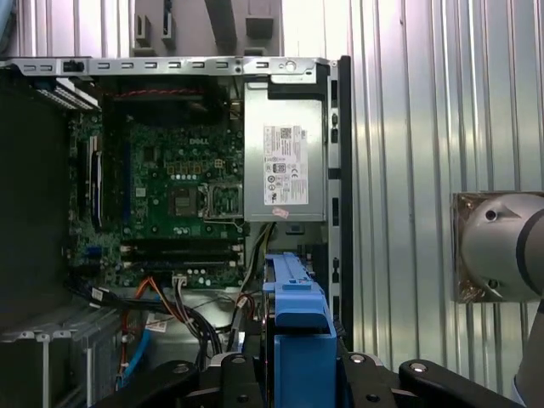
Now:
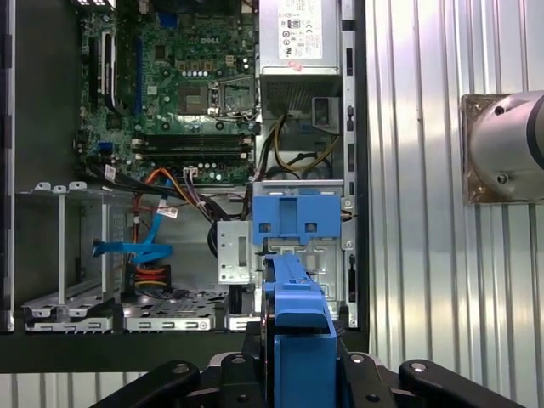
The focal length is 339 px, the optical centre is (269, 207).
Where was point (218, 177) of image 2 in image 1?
[208, 282]
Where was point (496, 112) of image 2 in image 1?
[488, 216]
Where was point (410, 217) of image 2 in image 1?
[401, 314]
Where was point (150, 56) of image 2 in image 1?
[139, 157]
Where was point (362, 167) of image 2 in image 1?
[347, 320]
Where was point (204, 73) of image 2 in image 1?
[193, 176]
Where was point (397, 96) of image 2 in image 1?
[388, 192]
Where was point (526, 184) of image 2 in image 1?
[517, 294]
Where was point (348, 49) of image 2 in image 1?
[334, 199]
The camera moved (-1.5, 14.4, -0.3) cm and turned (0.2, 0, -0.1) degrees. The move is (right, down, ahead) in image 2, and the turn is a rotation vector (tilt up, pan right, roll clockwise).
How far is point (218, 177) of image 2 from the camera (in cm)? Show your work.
Match in image 1: (208, 282)
Lens distortion: small
Without the rotation = (208, 282) rotated by (-0.2, 0, 0.1) degrees = (208, 283)
Parallax in y = 283 - 177 = 106 px
Pixels from centre = 283 - 207 = 76 px
Depth = (focal length * move down - pixels from centre * move ahead) / parallax = (339 * 14.4 - 76 * (-0.3)) / 106 = (4881.6 - (-22.8)) / 106 = 4904.4 / 106 = 46.3 cm
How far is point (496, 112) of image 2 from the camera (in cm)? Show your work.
Match in image 1: (488, 216)
Lens distortion: small
Without the rotation = (488, 216) rotated by (-0.2, 0, 0.1) degrees = (488, 218)
Parallax in y = 218 - 112 = 106 px
Pixels from centre = 218 - 207 = 11 px
Depth = (focal length * move down - pixels from centre * move ahead) / parallax = (339 * 14.4 - 11 * (-0.3)) / 106 = (4881.6 - (-3.3)) / 106 = 4884.9 / 106 = 46.1 cm
